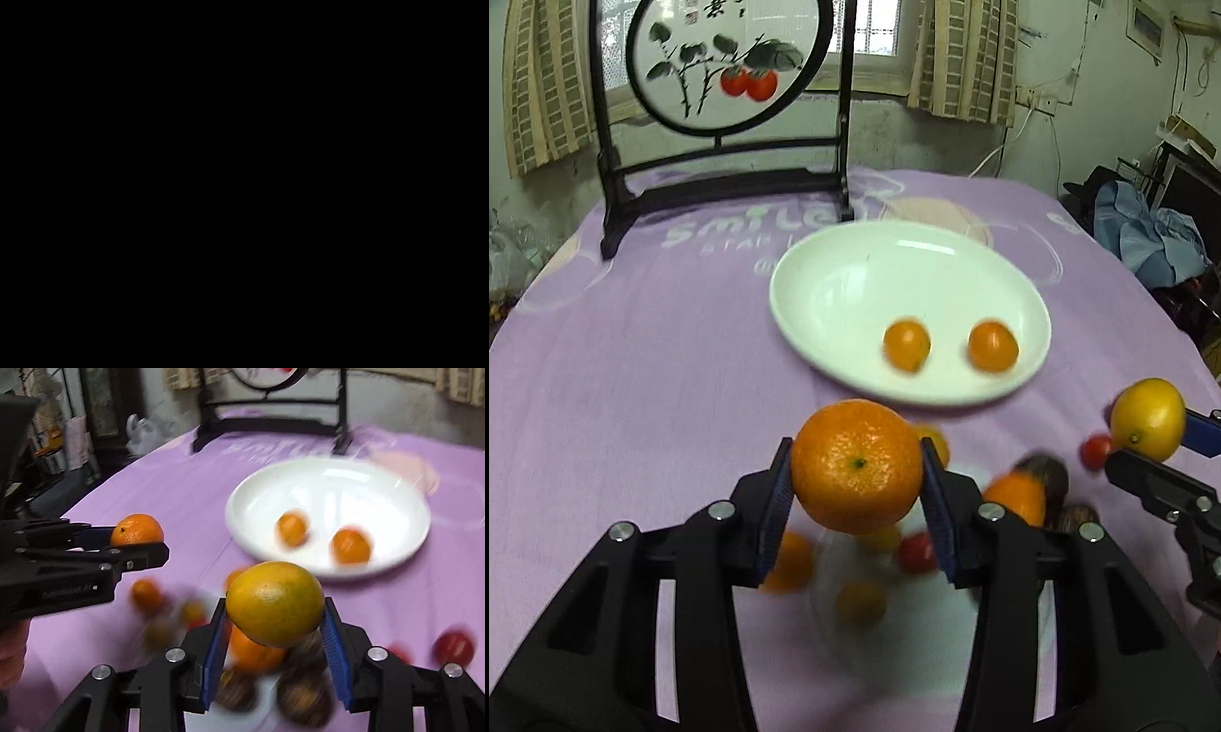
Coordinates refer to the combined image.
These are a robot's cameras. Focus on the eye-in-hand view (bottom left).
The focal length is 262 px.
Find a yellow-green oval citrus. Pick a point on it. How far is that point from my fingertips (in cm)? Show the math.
Where the fingertips would meet: pixel (279, 611), depth ≈ 12.9 cm
Yellow-green oval citrus: pixel (274, 602), depth ≈ 10.0 cm
Forward = object depth - fingertip depth = 10.0 - 12.9 = -2.9 cm
Right of the fingertips ≈ -0.2 cm
Down from the fingertips ≈ -1.2 cm
Distance = √(forward² + right² + down²) = √((-2.9)² + (-0.2)² + (-1.2)²) = 3.1 cm
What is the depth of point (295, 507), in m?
0.36
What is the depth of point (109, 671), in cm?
6.0
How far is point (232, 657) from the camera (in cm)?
18.2
